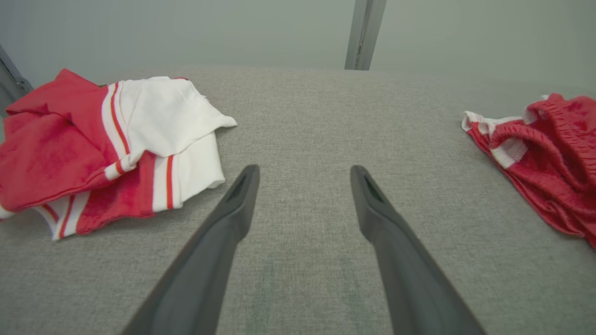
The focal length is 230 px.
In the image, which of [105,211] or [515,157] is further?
[515,157]

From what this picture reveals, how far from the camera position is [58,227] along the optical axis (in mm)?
144

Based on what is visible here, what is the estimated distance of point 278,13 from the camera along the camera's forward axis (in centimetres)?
56.4

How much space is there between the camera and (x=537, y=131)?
0.595 feet

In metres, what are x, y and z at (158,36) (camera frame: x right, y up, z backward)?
(-0.368, 0.332, -0.579)

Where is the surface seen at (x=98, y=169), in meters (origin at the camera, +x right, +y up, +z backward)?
(-0.131, -0.005, -0.144)

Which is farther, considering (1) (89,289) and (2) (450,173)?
(2) (450,173)

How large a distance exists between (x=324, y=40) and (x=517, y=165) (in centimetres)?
55.0

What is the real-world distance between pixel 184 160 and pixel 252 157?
0.057 meters

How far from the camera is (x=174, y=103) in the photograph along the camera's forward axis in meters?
0.224

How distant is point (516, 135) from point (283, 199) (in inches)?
8.25

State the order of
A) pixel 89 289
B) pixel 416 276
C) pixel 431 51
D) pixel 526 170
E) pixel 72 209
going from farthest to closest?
pixel 431 51 > pixel 526 170 > pixel 72 209 > pixel 89 289 > pixel 416 276

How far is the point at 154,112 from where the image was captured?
202mm

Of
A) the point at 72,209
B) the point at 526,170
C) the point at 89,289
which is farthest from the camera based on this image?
the point at 526,170

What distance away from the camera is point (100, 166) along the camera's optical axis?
16.2cm

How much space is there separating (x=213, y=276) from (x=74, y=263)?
0.470 feet

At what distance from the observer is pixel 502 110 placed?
0.290m

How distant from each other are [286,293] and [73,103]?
249 millimetres

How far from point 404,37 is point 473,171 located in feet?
1.841

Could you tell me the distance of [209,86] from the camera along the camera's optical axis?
306 mm

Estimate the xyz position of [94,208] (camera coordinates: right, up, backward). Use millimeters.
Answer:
(-143, -33, -153)

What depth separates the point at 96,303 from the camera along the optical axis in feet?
0.406
